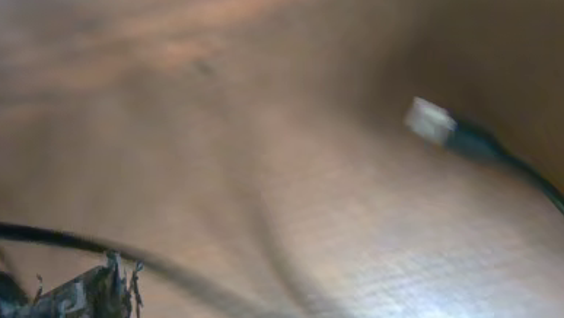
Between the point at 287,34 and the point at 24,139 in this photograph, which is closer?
the point at 287,34

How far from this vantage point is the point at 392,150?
0.189m

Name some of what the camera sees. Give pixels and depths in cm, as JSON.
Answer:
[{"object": "small plug", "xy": [430, 118], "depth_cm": 18.3}]

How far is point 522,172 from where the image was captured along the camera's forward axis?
16.7 centimetres

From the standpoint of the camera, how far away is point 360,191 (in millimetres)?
194

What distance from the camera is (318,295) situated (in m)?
0.200

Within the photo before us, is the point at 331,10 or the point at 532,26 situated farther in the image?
the point at 331,10

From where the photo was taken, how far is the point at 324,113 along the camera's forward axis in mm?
203

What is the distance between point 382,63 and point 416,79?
1.6cm

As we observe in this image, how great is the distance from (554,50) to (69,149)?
0.780 feet

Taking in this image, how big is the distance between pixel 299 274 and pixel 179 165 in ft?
0.256

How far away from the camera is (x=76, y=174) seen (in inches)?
10.29

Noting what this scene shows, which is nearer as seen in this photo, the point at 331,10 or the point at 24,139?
the point at 331,10

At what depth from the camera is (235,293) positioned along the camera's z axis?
0.217 meters

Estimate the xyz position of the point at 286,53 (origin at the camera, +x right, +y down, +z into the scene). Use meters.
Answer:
(0.003, -0.048, 0.213)

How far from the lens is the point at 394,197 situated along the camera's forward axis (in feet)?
0.617

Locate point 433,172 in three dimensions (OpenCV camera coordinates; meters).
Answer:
(0.060, 0.006, 0.182)

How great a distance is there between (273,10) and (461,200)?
0.391ft
